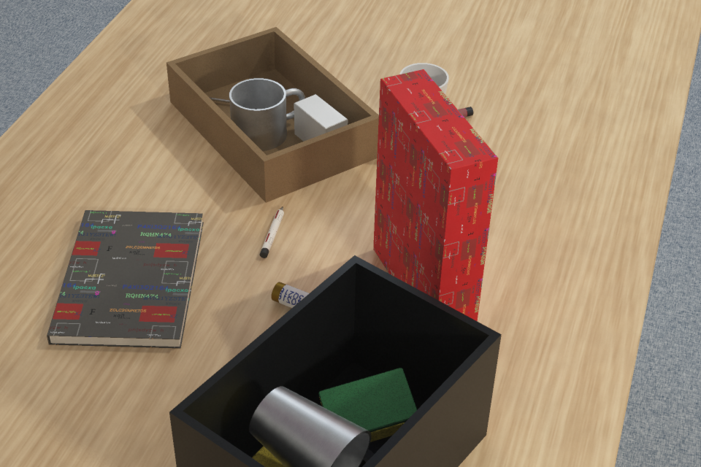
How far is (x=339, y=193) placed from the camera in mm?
1675

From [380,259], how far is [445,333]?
12.12 inches

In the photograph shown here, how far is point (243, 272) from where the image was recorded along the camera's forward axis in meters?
1.545

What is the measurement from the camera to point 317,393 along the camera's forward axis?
1.379m

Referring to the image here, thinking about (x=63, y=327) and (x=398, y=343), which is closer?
(x=398, y=343)

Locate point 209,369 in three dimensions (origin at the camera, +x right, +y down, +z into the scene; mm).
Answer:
(-174, 168, 1413)

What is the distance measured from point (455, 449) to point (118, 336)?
0.448 meters

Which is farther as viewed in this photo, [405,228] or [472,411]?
[405,228]

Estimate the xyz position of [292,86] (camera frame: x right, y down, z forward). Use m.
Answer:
(-0.095, -0.240, 1.876)

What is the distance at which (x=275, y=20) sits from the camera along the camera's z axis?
2036 millimetres

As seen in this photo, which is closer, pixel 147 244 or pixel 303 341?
pixel 303 341

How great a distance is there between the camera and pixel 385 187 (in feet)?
4.843

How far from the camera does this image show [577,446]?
133.3 centimetres

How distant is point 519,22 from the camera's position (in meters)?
2.045

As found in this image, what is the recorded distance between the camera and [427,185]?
1.342m

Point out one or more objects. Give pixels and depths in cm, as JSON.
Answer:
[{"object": "box", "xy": [431, 193], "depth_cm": 133.5}, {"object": "mug", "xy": [262, 121], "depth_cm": 170.8}]

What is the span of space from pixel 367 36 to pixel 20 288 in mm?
793

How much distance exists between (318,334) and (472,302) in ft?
0.734
